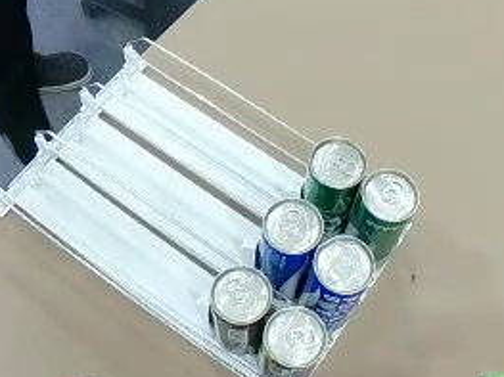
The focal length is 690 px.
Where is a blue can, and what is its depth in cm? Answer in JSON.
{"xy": [294, 228], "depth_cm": 57.6}
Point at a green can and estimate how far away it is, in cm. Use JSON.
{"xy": [388, 201], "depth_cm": 59.5}
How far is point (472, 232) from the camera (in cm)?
74.8
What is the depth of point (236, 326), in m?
0.556
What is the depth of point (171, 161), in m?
0.748
